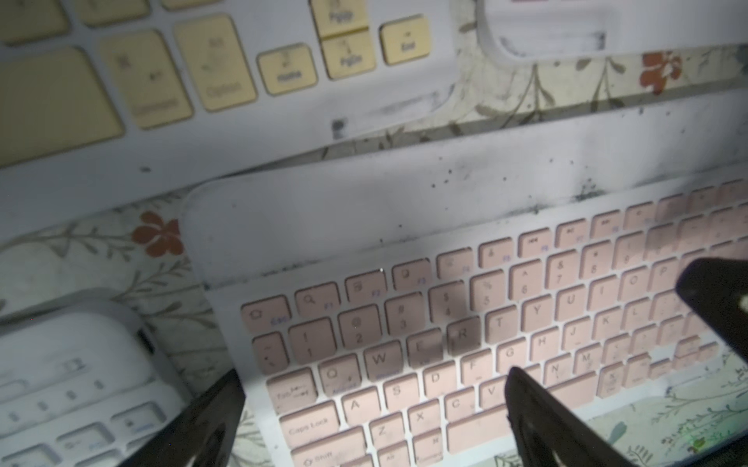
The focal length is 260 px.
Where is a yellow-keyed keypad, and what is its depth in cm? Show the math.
Location: (136, 54)
Edges: (119, 90), (173, 66)
Size in the image = √((173 - 119)² + (90 - 66)²) = 59 px
Actual size ≈ 1.4 cm
Distance from the camera = focal length · actual size / size in the image = 260 · 1.4 / 59 = 6.2 cm
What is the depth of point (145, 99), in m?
0.064
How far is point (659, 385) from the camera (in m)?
0.144
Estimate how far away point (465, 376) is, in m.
0.111
